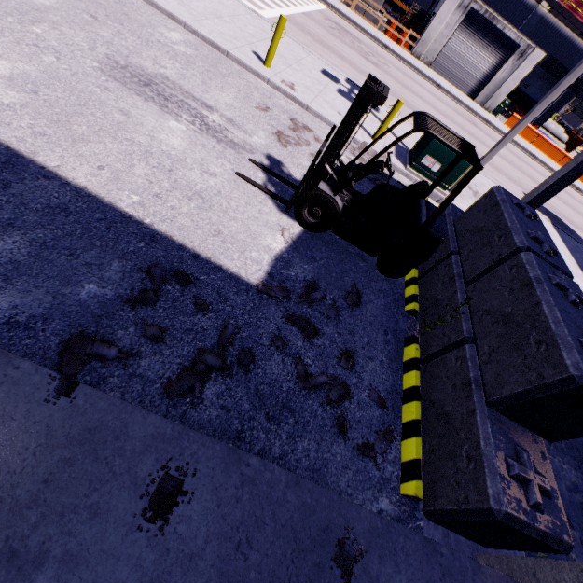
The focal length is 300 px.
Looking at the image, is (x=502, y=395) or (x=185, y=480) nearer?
(x=185, y=480)

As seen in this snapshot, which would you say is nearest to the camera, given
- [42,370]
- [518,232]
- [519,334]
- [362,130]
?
[42,370]

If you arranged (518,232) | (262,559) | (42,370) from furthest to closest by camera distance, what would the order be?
1. (518,232)
2. (42,370)
3. (262,559)

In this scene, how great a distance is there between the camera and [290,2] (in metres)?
16.7

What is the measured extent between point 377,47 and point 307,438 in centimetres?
2737

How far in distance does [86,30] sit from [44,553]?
8036 mm

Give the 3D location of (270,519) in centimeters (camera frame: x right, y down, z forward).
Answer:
(-16, 175, 231)

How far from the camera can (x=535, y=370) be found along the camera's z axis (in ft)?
9.88

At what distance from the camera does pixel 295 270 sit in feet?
14.9

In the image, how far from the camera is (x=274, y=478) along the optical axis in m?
2.48

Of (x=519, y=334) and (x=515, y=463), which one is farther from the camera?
(x=519, y=334)

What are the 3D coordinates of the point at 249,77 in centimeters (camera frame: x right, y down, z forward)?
(-112, -567, 787)

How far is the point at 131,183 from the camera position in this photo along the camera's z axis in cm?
407

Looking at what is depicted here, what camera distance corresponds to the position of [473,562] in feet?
9.28

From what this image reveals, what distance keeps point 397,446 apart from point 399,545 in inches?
43.7

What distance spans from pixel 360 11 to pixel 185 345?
33243mm

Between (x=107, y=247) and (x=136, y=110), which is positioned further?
(x=136, y=110)

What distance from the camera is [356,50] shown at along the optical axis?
56.7ft

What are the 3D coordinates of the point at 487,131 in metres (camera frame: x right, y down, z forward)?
(14.46, -11.78, 21.98)

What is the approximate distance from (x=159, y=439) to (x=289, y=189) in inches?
184

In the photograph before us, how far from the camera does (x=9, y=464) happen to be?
2049mm

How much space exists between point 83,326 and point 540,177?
27.9 metres

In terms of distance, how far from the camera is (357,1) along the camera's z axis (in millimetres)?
24368
